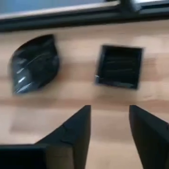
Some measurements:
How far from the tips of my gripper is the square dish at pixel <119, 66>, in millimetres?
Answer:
125
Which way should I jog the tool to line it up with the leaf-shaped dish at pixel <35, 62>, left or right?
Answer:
left
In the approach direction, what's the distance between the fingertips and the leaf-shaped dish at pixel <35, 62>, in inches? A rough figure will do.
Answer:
6
